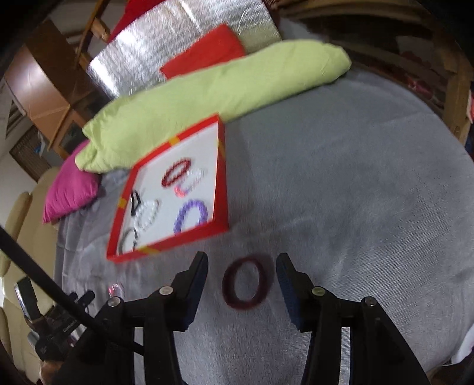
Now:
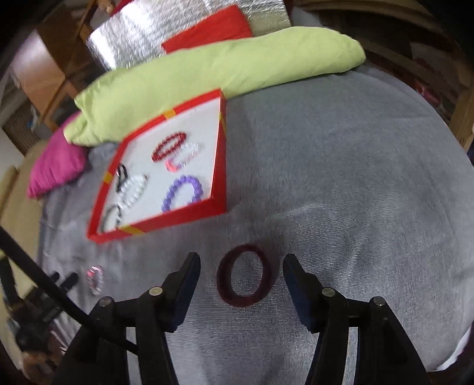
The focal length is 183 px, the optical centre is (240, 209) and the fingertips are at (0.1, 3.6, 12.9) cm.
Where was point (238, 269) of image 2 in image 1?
[240, 278]
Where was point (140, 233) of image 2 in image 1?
[155, 253]
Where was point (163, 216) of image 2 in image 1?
[175, 237]
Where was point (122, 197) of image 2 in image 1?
[137, 220]
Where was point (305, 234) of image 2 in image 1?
[296, 244]
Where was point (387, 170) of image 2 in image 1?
[373, 176]
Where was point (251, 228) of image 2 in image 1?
[250, 243]
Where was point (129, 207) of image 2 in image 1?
[144, 230]
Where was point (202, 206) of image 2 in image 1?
[207, 226]
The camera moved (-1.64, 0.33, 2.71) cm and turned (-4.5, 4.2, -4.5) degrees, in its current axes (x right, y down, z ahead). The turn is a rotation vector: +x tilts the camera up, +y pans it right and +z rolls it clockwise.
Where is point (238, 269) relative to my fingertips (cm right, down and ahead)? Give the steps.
Same point in image 1: (240, 278)
Lens distortion: small
With the camera's turn undone = (240, 278) rotated by (4.5, -4.2, 4.5) degrees = (222, 262)
Disparity in x = 222 - 238 = -16 px
Pixels from centre = 222 - 240 = -18 px
Depth = (focal length * move right - pixels from centre * move ahead) / disparity = (183 * (-1.64) - (-18) * 2.71) / (-16) = (-300.12 - (-48.78)) / (-16) = -251.34 / (-16) = 15.7 cm
Right of the camera ≈ -0.1 cm
Down from the camera ≈ 5.4 cm
Offset = (right, down, depth) - fingertips = (-0.1, 5.4, 15.7) - (0.1, 3.6, 12.9) = (-0.2, 1.8, 2.8) cm
Is that point where the fingertips would close? no
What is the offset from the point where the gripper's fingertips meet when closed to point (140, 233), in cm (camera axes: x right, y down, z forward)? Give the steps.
Same point in image 1: (155, 253)
Lens distortion: too large to triangulate
Estimated depth ≈ 21.3 cm
Right of the camera ≈ -13.2 cm
Down from the camera ≈ 3.3 cm
Offset = (right, down, depth) - fingertips = (-13.2, 3.3, 21.3) - (0.1, 3.6, 12.9) = (-13.3, -0.3, 8.4) cm
Is that point where the fingertips would close? no
